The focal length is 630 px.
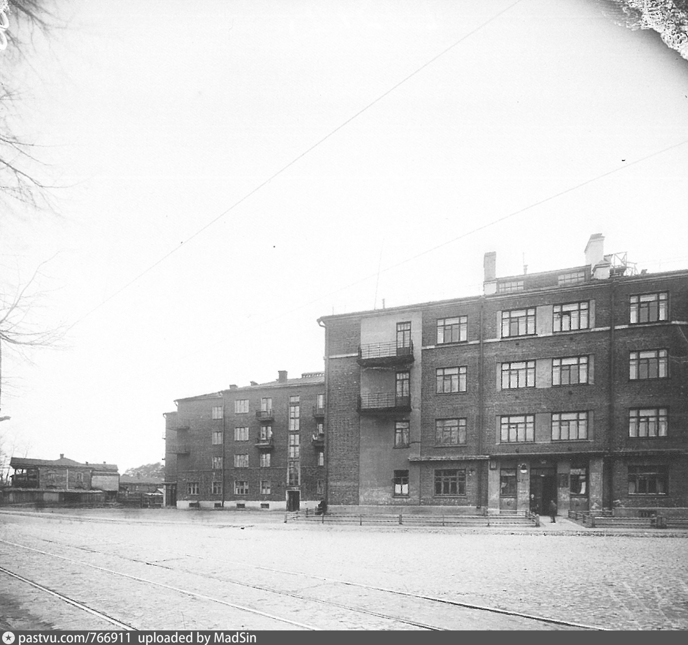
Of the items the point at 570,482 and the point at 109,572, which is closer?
the point at 109,572

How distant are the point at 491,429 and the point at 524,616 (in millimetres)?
24363

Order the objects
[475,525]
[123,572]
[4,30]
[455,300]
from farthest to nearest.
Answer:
[455,300] > [475,525] > [123,572] > [4,30]

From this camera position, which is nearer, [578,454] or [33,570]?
[33,570]

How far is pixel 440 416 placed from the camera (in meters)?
33.9

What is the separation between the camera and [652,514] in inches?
1116

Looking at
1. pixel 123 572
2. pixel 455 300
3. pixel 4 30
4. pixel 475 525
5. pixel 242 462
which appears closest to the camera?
pixel 4 30

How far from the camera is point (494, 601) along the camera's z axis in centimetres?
984

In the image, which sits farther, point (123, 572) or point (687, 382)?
point (687, 382)

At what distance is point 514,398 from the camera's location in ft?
106

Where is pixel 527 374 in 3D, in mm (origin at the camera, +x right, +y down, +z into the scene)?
(9297, 2624, 32094)

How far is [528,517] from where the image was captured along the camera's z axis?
28.6 m

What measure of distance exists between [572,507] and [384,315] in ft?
45.6

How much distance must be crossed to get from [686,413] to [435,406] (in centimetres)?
1191

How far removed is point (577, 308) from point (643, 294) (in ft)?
9.88

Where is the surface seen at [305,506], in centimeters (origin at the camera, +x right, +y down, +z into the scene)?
(-312, 1503, 5166)

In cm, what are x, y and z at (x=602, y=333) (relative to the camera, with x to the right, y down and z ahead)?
(1240, 54, 3036)

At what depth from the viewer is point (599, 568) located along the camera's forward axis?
14133 millimetres

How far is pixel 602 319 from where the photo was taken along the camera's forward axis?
3039 cm

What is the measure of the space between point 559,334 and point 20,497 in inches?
2194

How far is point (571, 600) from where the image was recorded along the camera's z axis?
1002 centimetres

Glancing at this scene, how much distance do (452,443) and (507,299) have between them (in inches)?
318

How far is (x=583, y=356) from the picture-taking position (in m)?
30.8
